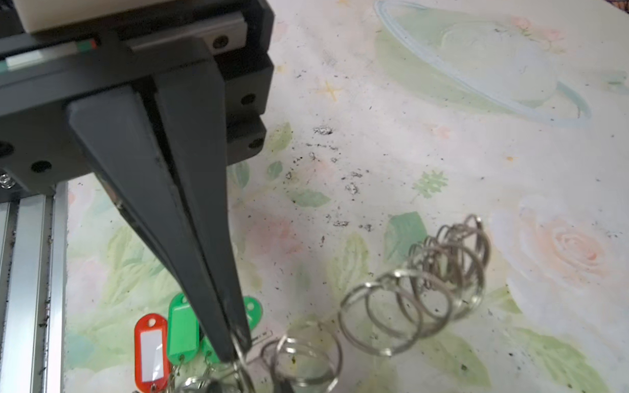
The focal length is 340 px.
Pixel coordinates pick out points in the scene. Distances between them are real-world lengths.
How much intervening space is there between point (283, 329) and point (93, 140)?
0.18 metres

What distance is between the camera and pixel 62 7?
8.8 cm

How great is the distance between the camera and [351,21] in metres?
0.47

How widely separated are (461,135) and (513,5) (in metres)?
0.28

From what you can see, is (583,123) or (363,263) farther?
(583,123)

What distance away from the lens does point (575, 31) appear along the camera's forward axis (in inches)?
19.98

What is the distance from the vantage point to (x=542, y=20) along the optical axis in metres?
0.52

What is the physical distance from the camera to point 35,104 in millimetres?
80

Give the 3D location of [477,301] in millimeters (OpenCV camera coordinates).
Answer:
(108, 68, 264)

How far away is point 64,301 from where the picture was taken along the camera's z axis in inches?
8.61

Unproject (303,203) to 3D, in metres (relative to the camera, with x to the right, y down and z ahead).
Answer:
(-0.012, 0.006, 0.297)

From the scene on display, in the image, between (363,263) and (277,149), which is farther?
(277,149)

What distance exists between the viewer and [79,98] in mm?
85

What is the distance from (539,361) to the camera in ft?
0.83

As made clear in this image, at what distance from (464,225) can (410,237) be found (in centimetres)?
4.4

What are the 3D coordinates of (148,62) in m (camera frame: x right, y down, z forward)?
(-0.049, -0.037, 0.094)

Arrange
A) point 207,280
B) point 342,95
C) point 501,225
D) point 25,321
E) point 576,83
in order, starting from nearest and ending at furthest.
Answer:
1. point 207,280
2. point 25,321
3. point 501,225
4. point 342,95
5. point 576,83

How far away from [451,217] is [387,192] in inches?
2.07

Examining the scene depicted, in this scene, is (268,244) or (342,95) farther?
(342,95)

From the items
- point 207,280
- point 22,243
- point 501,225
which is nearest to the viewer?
point 207,280

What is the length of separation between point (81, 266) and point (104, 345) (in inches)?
2.52

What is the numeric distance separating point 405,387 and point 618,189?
26.3 cm

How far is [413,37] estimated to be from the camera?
1.528 ft
